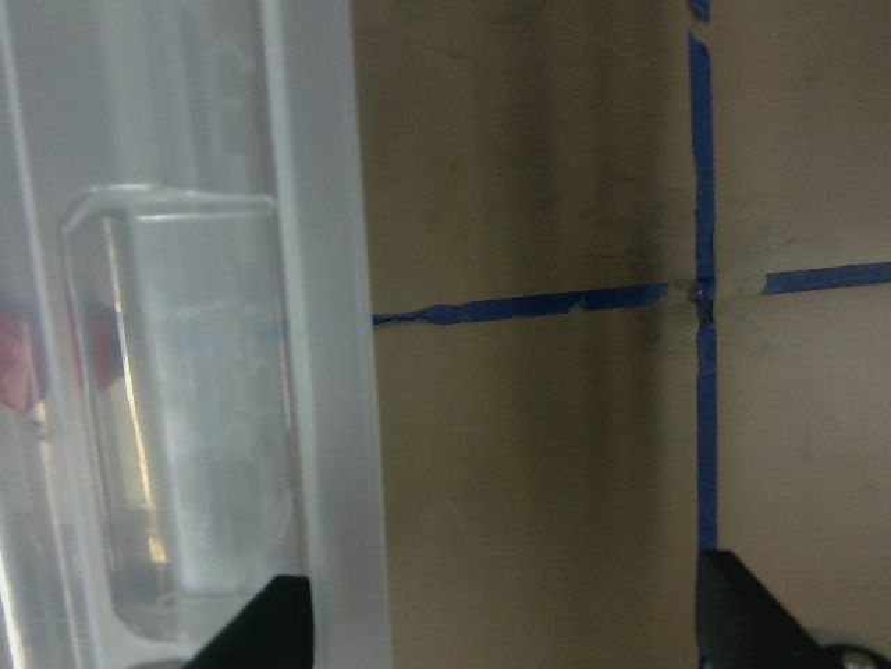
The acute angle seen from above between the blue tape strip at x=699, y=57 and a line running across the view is 85°.
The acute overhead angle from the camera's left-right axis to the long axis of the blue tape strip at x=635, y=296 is 5°.
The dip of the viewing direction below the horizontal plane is 80°.
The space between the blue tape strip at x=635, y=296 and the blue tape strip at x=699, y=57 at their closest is 0.012m.
